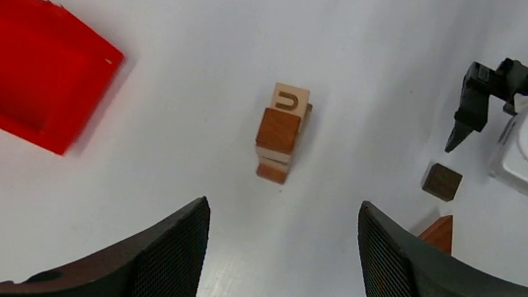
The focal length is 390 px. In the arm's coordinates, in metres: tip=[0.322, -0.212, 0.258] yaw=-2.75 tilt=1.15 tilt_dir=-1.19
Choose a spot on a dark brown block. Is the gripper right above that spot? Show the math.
Dark brown block: at (441, 183)
Spot straight below the gripper: (287, 243)
Offset right in the picture ≈ 0.158 m
Offset up in the picture ≈ 0.063 m
Picture right, in the arm's axes = (cos(yaw), sin(yaw)) = (cos(-2.75), sin(-2.75)) = (-0.924, -0.382)
Picture up, in the arm's axes = (-sin(yaw), cos(yaw)) = (0.382, -0.924)
Move = offset right × picture right + offset up × picture up = 0.158 × (-0.924, -0.382) + 0.063 × (0.382, -0.924) = (-0.122, -0.119) m
New position = tip + move = (0.322, -0.212) + (-0.122, -0.119) = (0.200, -0.331) m
Length of the move = √((-0.122)² + (-0.119)²) = 0.170 m
Lined up (within 0.02 m)? 0.170 ≥ 0.02, so no
